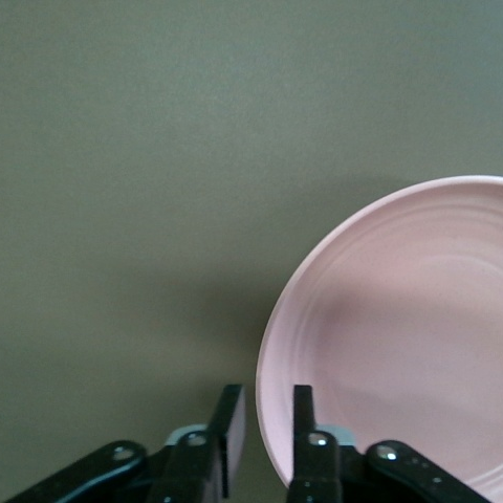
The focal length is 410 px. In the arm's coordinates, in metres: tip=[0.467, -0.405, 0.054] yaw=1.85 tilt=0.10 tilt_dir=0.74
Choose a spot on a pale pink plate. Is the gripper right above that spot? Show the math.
Pale pink plate: at (451, 325)
Spot straight below the gripper: (268, 368)
Gap right in the image ≈ 0.098 m
Gap up in the image ≈ 0.014 m
Image right, in the arm's axes = (cos(yaw), sin(yaw)) = (cos(1.85), sin(1.85)) = (-0.276, 0.961)
Image up, in the arm's axes = (-sin(yaw), cos(yaw)) = (-0.961, -0.276)
Move = gap right × image right + gap up × image up = 0.098 × (-0.276, 0.961) + 0.014 × (-0.961, -0.276) = (-0.041, 0.090) m
New position = tip + move = (0.467, -0.405) + (-0.041, 0.090) = (0.426, -0.315) m
Length of the move = √((-0.041)² + 0.090²) = 0.099 m
Lined up (within 0.02 m)? 0.099 ≥ 0.02, so no
